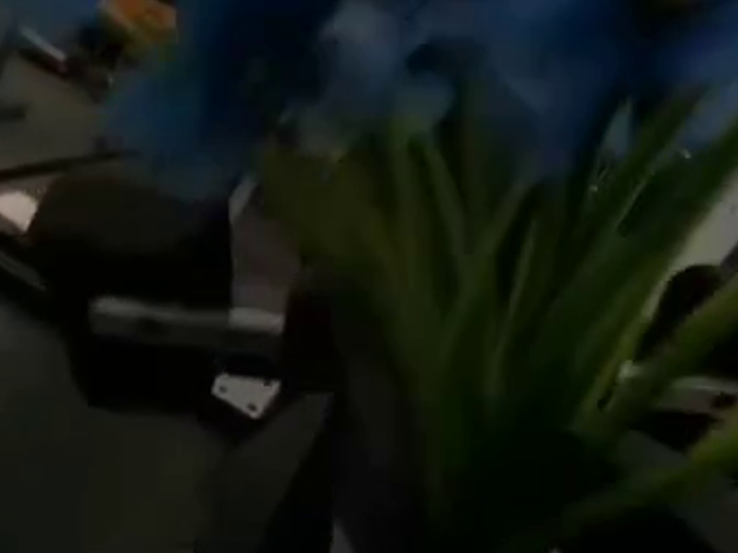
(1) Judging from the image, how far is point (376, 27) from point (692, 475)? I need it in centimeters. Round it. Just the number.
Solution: 6
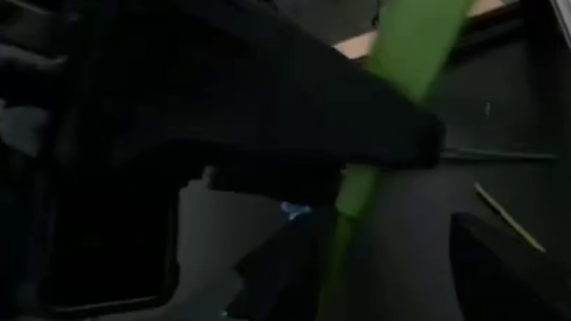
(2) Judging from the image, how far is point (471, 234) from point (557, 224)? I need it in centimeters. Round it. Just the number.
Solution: 32
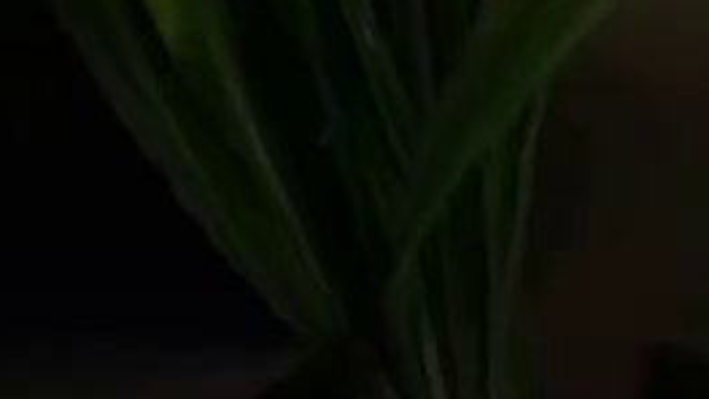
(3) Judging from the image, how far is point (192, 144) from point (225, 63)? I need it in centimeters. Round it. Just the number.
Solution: 1
